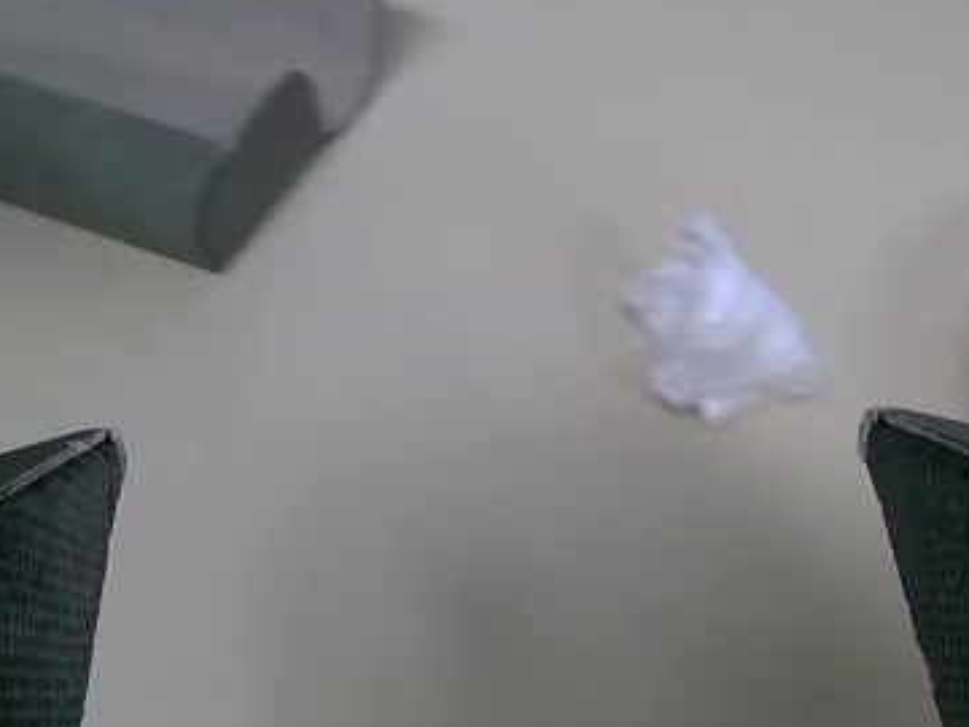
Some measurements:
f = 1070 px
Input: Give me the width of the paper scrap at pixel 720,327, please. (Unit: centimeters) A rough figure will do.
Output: It measures about 3 centimeters.
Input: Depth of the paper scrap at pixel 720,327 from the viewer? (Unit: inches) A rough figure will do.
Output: 9 inches or so.
